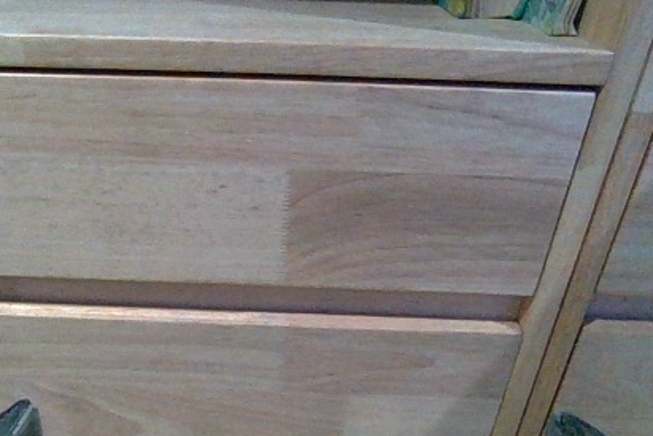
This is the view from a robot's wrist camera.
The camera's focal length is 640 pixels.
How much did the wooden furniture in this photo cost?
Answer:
The price of the furniture cannot be determined from the photo.
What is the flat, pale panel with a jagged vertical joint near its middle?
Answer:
It appears to be the wooden front of a drawer.
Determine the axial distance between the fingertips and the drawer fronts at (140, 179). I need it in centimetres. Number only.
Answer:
28.5
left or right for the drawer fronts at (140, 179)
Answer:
left
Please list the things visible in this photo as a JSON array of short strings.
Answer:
["wooden drawer fronts", "wooden ledge", "wooden side panels", "green and pale items on the ledge", "dark gripper tips"]
